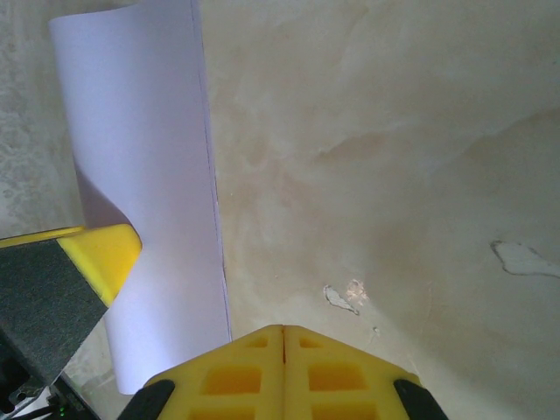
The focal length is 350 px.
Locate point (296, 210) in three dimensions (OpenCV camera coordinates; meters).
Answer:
(0.005, -0.001, 0.111)

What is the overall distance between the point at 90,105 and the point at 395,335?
0.168m

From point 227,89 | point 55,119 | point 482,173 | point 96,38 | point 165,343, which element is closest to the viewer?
point 482,173

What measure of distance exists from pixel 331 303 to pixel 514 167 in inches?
2.51

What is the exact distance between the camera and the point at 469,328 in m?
0.083

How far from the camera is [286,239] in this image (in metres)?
0.117

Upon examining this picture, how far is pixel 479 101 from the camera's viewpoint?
0.071 m

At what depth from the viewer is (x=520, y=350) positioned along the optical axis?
77 mm

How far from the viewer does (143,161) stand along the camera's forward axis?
0.537ft

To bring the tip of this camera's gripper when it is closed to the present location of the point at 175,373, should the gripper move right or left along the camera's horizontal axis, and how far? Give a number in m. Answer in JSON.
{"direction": "left", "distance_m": 0.021}

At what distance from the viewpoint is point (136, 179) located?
0.552 feet

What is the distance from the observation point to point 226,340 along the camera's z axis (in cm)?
15.6

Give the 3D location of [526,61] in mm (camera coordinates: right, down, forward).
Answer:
(47, -29, 65)

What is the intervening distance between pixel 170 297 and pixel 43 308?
0.195ft

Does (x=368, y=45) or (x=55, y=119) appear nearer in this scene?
(x=368, y=45)

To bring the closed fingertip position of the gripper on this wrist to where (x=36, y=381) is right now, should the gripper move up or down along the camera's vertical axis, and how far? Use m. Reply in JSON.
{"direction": "down", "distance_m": 0.029}

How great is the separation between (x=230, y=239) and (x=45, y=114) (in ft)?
0.684

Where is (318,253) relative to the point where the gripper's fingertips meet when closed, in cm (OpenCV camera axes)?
(1.1, -2.3, 1.6)

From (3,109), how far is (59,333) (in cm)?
30.7

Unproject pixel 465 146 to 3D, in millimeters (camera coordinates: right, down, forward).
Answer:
(40, -15, 75)

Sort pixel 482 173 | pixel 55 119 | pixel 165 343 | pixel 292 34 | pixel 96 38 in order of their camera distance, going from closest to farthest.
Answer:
pixel 482 173, pixel 292 34, pixel 96 38, pixel 165 343, pixel 55 119

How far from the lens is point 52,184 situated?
27.7cm

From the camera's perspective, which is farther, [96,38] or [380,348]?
[96,38]

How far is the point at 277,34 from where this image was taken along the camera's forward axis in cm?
10.1

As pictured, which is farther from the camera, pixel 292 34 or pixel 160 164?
pixel 160 164

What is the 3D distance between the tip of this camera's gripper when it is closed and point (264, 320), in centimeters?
4.2

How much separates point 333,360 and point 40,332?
0.118 meters
